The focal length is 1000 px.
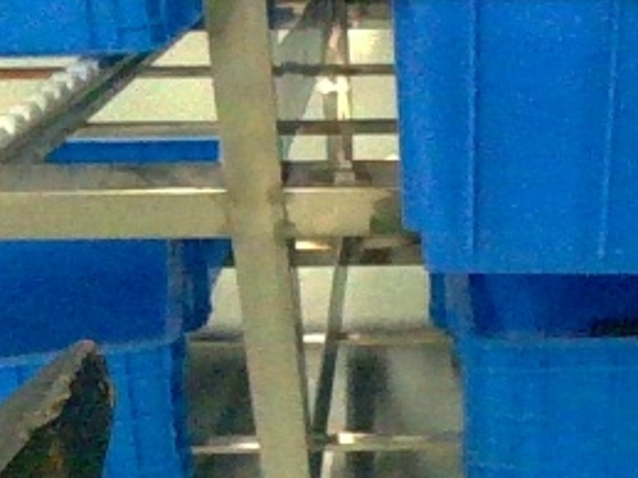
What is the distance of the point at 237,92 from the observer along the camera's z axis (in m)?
0.628

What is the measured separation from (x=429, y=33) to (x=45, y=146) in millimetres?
477

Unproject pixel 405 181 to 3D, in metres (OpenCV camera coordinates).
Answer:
(0.046, -0.031, 0.531)

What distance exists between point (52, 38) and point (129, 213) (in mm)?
367

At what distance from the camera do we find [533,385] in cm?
91.1

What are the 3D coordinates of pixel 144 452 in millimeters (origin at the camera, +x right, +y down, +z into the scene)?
(-160, 198, 980)

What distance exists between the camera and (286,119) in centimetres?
66.9

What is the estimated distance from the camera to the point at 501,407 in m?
0.925

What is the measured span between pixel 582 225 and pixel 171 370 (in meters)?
0.554

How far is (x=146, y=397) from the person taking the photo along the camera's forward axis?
0.958m

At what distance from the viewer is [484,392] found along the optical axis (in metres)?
0.922

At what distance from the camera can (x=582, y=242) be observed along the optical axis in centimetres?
49.6

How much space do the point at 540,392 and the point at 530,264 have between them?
436 mm

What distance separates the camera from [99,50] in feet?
3.215

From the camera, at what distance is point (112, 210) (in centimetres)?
68.2

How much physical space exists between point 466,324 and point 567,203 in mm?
461

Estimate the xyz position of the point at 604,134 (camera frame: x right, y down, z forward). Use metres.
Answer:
(0.137, -0.050, 0.467)
